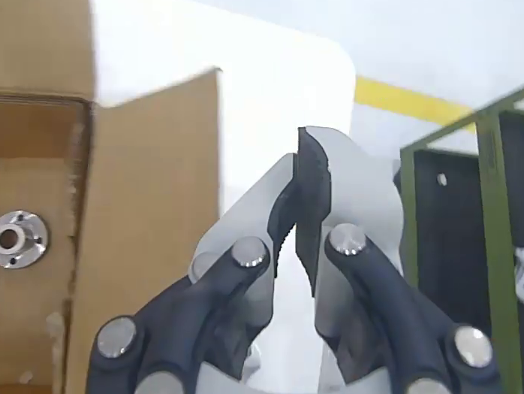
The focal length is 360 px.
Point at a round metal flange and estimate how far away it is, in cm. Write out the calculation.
Position in the image: (17, 240)
Edges: (17, 210), (17, 268)
Span in the image = 268 - 210 = 58 px
True span ≈ 5.6 cm
Distance = focal length · true span / span in the image = 360 · 5.6 / 58 = 34.8 cm
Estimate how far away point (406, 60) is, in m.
1.310
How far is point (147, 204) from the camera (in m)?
0.194
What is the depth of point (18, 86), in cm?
22.6
